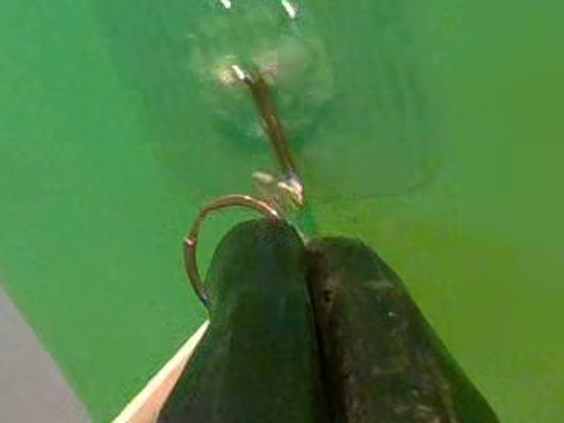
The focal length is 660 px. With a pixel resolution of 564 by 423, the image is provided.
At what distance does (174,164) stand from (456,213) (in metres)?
0.060

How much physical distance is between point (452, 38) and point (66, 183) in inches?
3.90

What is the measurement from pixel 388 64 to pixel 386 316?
5.6cm

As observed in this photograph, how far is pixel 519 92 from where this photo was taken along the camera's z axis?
10.9cm

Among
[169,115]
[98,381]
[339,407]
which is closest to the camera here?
[339,407]

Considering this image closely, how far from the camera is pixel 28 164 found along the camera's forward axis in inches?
6.40

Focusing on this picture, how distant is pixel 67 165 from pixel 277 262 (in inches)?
3.51

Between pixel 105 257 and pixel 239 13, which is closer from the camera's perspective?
pixel 239 13

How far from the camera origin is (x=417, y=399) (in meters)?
0.062

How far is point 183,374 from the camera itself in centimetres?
6.8

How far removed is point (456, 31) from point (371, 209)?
0.038 metres

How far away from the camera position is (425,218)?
12.7 centimetres

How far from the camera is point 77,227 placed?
17.0 cm

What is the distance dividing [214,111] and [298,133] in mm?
17

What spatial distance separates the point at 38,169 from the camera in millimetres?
162

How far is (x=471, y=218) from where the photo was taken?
12.4 centimetres

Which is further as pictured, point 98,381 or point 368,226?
point 98,381

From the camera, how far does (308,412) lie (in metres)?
0.061

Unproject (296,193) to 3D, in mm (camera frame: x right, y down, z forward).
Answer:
(3, -4, 129)

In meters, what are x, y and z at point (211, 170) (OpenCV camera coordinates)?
(-0.015, -0.009, 0.137)

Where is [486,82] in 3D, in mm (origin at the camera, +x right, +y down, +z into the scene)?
(34, -21, 110)

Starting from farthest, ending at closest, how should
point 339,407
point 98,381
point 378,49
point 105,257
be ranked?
point 98,381, point 105,257, point 378,49, point 339,407

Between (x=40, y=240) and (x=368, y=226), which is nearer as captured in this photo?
(x=368, y=226)
